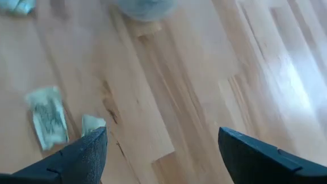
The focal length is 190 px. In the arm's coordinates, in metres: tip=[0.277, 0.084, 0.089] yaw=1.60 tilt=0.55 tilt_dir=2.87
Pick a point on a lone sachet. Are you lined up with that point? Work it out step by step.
Lone sachet: at (47, 117)
Going straight down, the gripper lands at: (141, 133)
Error right in the picture ~ -0.099 m
Error up in the picture ~ 0.015 m
Picture right, in the arm's axes = (cos(yaw), sin(yaw)) = (cos(1.60), sin(1.60)) = (-0.029, 1.000)
Picture up, in the arm's axes = (-sin(yaw), cos(yaw)) = (-1.000, -0.029)
Move = error right * picture right + error up * picture up = -0.099 * (-0.029, 1.000) + 0.015 * (-1.000, -0.029) = (-0.012, -0.099) m
Goal = tip + move = (0.277, 0.084) + (-0.012, -0.099) = (0.265, -0.015) m
Length of the move = sqrt((-0.012)**2 + (-0.099)**2) = 0.100 m
Lined up (within 0.02 m)? 0.100 >= 0.02, so no
